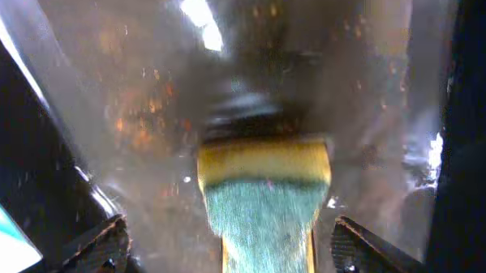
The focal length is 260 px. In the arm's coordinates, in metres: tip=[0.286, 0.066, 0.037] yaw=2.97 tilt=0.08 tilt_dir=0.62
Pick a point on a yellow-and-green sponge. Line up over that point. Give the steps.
Yellow-and-green sponge: pixel (264, 200)
Spot straight below the gripper: (230, 204)
Gap right in the picture ≈ 0.013 m
Gap up in the picture ≈ 0.002 m
Picture right, in the arm's axes = (cos(yaw), sin(yaw)) = (cos(2.97), sin(2.97)) = (-0.985, 0.171)
Picture up, in the arm's axes = (-sin(yaw), cos(yaw)) = (-0.171, -0.985)
Move = gap right * picture right + gap up * picture up = 0.013 * (-0.985, 0.171) + 0.002 * (-0.171, -0.985) = (-0.013, 0.000) m
Target = tip + move = (0.286, 0.066) + (-0.013, 0.000) = (0.273, 0.066) m
Length of the move = sqrt((-0.013)^2 + 0.000^2) = 0.013 m
Lined up to begin with (within 0.02 m)? 0.013 < 0.02, so yes
